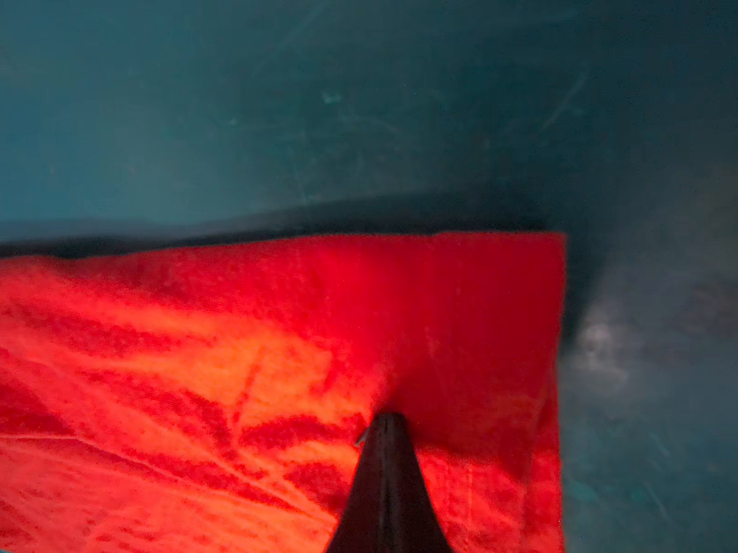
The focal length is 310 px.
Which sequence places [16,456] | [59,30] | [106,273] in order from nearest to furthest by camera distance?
[59,30], [106,273], [16,456]

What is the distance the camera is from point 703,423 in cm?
6.5

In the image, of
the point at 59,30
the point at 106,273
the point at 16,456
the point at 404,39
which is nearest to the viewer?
the point at 404,39

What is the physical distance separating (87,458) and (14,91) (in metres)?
0.140

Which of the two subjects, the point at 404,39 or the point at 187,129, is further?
the point at 187,129

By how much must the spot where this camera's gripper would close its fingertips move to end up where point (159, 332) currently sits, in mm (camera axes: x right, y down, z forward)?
(-67, -31, 3)

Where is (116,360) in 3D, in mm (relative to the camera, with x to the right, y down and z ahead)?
(-85, 26, 110)

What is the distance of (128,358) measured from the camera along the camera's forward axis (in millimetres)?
108

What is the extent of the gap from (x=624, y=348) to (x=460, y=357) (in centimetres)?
3.3

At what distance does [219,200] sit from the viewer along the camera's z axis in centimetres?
8.0

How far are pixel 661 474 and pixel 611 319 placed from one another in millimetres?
45

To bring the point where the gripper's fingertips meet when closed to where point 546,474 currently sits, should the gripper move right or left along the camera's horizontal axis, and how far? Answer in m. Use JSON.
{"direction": "right", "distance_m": 0.046}

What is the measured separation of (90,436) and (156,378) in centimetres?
6.3

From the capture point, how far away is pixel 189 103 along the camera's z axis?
0.071m

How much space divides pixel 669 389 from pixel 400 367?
58 millimetres

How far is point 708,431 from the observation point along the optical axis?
6.5 cm

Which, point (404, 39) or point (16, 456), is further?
point (16, 456)

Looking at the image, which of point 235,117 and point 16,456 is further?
point 16,456

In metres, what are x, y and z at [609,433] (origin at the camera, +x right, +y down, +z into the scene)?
(0.058, 0.035, 0.073)

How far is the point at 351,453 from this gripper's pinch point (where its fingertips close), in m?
0.010

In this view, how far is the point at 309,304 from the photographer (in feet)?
0.262

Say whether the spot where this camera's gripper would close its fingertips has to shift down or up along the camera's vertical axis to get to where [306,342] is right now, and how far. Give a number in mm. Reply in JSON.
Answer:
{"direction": "up", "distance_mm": 30}

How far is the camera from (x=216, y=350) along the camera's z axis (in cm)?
9.6

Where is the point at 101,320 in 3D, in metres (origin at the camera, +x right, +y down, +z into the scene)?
(-0.086, 0.013, 0.104)

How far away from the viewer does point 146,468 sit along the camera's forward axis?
0.455ft

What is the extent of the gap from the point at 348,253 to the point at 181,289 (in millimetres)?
52

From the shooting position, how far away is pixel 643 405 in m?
0.067
